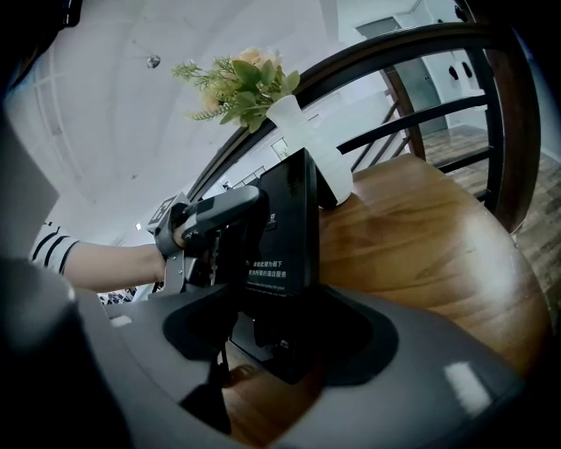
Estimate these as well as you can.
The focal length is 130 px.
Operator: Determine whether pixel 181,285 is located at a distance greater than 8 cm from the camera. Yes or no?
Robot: yes
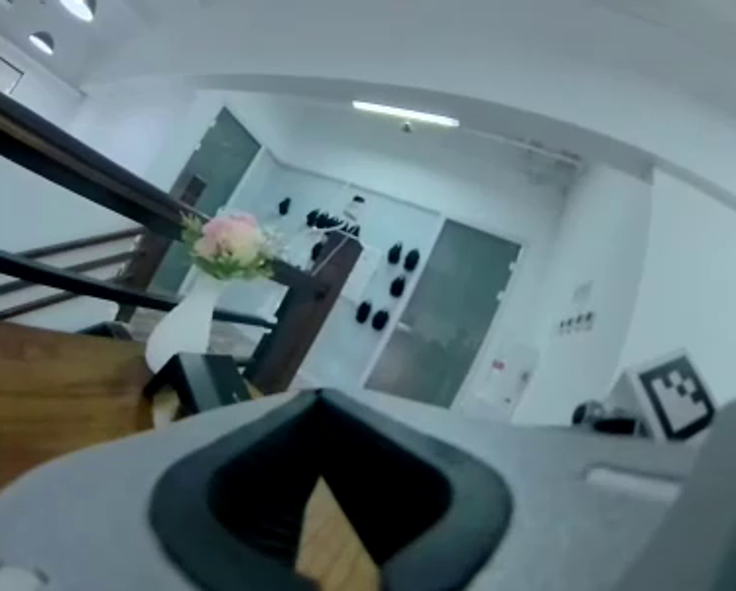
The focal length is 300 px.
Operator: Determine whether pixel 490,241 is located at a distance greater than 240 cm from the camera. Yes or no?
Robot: yes
